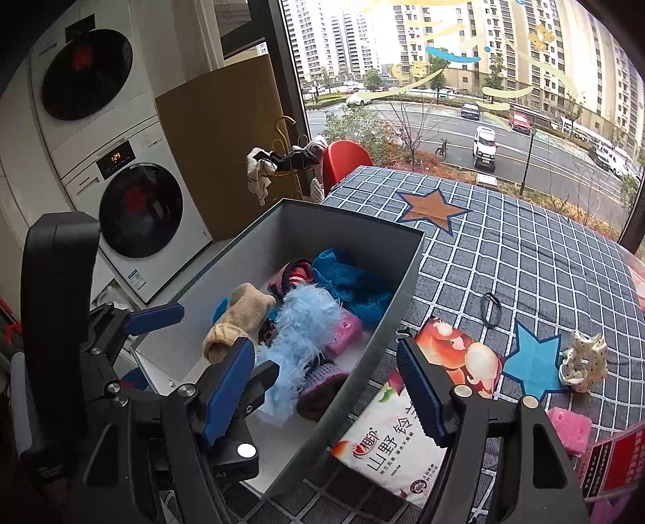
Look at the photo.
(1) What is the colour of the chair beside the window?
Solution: The chair is red.
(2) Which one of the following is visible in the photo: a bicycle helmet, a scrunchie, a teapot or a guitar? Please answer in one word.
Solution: Scrunchie
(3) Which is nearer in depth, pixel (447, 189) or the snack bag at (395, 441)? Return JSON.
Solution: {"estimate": "snack bag at (395, 441)"}
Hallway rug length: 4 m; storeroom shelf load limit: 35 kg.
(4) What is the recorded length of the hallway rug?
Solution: The recorded length of the hallway rug is 4 m.
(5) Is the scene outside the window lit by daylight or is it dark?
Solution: The scene outside the window is lit by daylight.
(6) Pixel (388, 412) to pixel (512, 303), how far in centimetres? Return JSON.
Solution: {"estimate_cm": 24.1}
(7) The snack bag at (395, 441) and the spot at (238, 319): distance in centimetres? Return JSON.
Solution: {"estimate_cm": 16.2}
